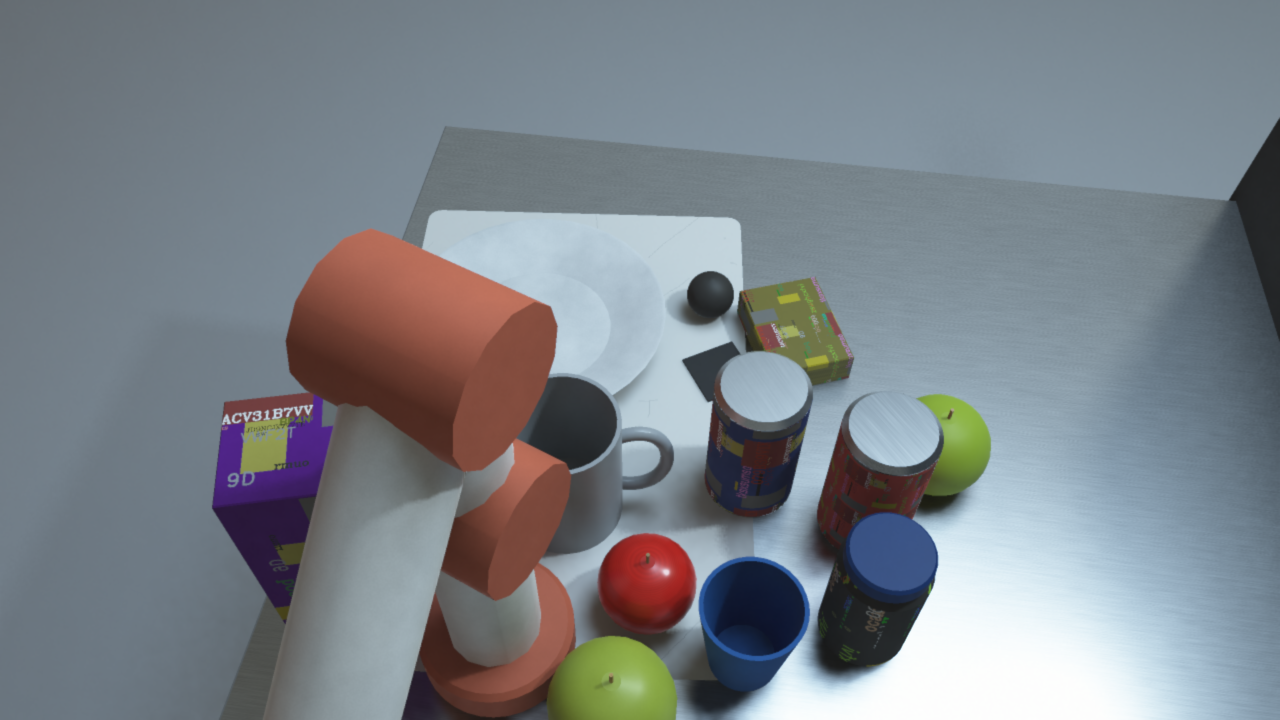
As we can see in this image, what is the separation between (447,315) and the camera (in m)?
0.416

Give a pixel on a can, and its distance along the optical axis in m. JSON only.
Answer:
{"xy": [756, 432], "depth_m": 0.679}

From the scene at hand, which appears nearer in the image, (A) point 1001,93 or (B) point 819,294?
(B) point 819,294

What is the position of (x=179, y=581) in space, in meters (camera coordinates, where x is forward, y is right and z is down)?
(1.440, -0.635, 0.306)

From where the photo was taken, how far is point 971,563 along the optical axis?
2.462 feet

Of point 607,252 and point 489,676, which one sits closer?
point 489,676

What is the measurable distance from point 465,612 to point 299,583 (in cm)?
16.0

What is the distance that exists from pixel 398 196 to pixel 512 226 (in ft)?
3.476

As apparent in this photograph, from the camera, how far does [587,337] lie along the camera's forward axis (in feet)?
2.853

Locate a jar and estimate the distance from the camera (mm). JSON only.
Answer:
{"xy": [877, 588], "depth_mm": 618}

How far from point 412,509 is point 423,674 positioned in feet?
0.988

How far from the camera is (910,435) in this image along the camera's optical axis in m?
0.671

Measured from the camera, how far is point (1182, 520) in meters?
0.773

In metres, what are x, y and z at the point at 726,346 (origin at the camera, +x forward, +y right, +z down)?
(0.867, 0.072, -0.011)

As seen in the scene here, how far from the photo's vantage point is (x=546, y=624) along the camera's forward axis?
68.2 centimetres

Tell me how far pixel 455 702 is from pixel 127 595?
96.0cm

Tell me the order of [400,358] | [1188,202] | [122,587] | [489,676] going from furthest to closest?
[122,587] → [1188,202] → [489,676] → [400,358]

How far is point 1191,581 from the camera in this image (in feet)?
2.438

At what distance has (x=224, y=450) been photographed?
0.572 meters
